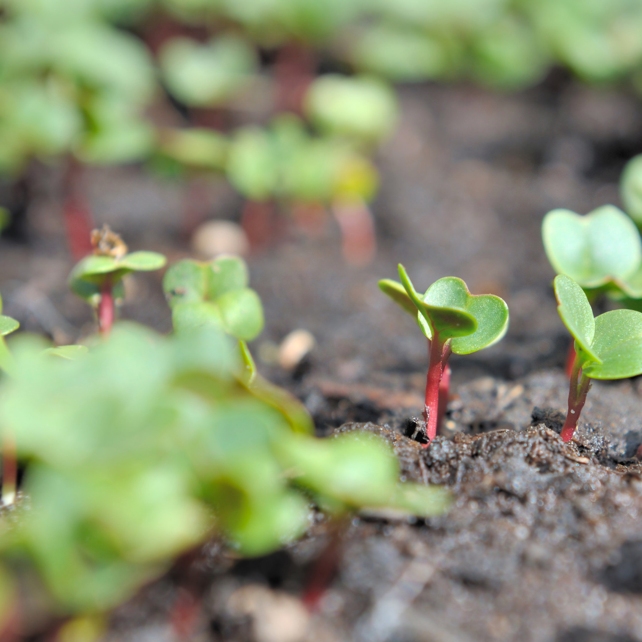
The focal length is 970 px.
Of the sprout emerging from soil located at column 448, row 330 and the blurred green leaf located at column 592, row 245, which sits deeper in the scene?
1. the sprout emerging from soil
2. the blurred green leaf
2. the blurred green leaf
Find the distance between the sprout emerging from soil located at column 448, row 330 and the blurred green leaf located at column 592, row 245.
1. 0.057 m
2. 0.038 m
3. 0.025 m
2. 0.038 m
